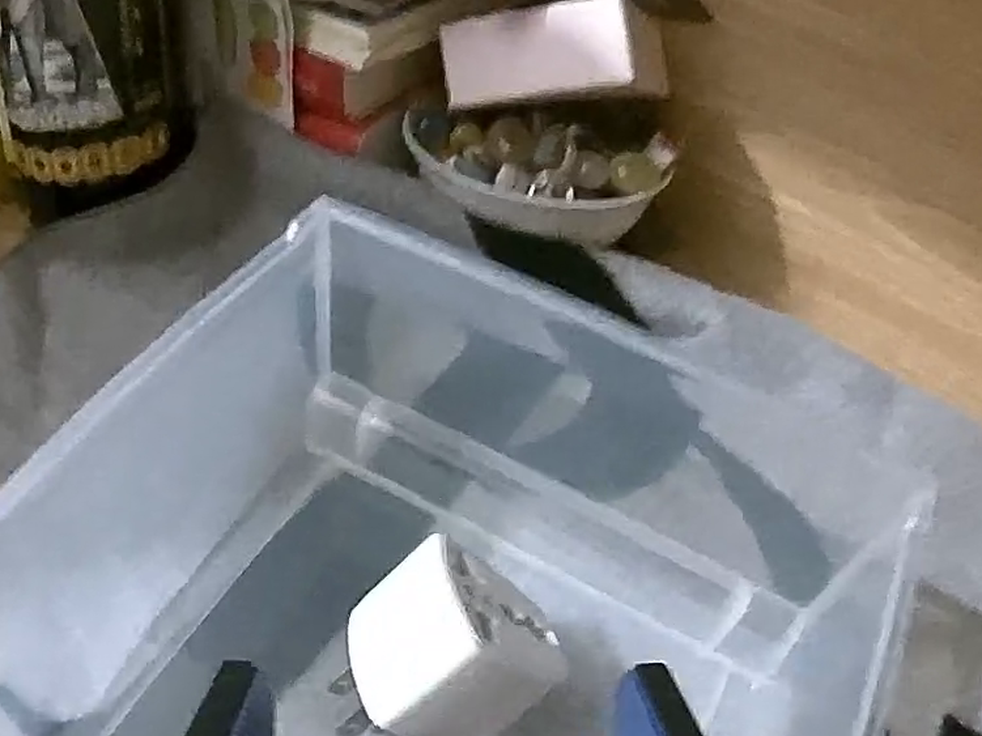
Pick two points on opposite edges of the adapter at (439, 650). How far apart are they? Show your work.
Real size: about 4.2 cm
Edges: (378, 583), (509, 726)
Size in pixels = sqrt((509 - 378)^2 + (726 - 583)^2) = 194 px
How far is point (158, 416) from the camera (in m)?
0.17
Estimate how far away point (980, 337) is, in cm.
29.6
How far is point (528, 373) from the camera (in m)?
0.19
